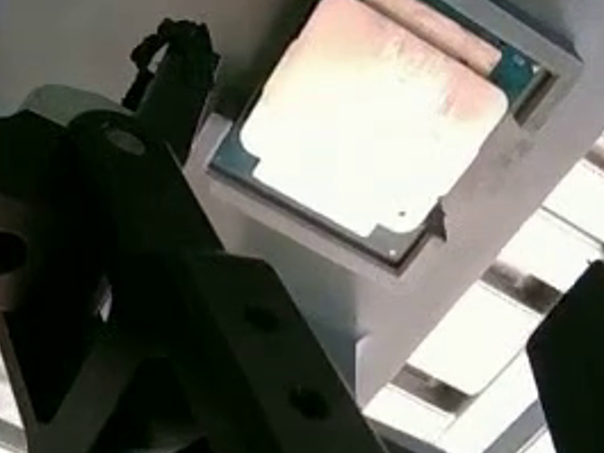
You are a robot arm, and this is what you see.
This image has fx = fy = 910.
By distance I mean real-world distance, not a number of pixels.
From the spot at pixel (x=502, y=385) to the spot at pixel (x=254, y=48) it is 4.5 in.
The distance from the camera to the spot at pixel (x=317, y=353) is 3.4 in.
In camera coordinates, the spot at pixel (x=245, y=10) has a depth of 7.3 in.
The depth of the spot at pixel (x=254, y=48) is 7.4 in.
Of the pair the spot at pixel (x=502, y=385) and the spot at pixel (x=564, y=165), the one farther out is the spot at pixel (x=502, y=385).
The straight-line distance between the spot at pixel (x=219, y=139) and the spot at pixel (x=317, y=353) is 4.1 in.
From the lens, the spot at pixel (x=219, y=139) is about 7.3 in away.
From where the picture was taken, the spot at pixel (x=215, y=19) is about 7.3 in away.
